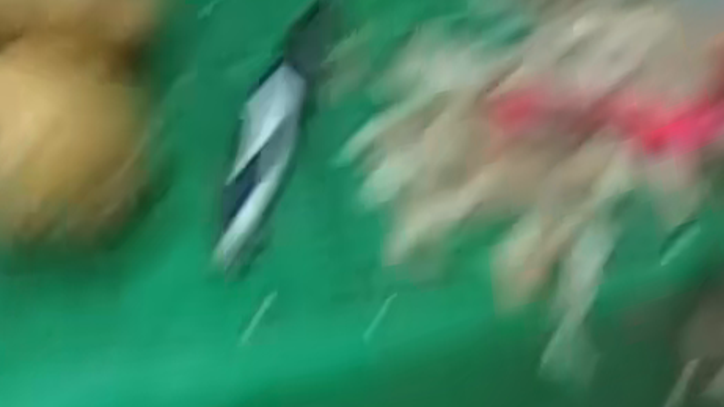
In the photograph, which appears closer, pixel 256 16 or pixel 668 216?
pixel 668 216

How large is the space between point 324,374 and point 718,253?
0.173m

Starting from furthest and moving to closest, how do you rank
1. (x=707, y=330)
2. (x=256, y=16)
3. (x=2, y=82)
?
(x=256, y=16) → (x=707, y=330) → (x=2, y=82)

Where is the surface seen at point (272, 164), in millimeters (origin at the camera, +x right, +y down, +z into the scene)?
(-42, -18, 537)

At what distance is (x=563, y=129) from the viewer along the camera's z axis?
0.533 m

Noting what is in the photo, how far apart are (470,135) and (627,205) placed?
7.9 cm

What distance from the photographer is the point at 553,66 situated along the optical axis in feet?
1.832

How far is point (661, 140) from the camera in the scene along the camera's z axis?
519 millimetres

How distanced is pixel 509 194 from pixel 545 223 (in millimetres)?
24

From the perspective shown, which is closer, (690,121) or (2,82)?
(2,82)

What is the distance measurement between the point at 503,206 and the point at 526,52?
9.6cm

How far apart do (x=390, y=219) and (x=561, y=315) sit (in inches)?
3.34

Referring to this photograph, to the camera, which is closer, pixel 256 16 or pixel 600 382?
pixel 600 382

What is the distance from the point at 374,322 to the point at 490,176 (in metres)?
0.089

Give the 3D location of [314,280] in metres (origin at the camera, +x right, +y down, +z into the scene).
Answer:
(-0.020, 0.033, 0.499)

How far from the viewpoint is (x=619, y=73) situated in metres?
0.543

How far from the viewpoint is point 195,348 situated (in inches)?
19.03

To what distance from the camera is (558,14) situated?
1.882ft

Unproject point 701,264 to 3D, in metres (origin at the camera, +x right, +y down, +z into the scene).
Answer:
(0.142, 0.025, 0.499)

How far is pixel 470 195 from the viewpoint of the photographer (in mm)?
521

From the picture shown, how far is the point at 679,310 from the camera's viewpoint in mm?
502

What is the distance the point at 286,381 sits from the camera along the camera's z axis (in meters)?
0.488

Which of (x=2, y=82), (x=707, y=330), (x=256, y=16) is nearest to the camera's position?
(x=2, y=82)
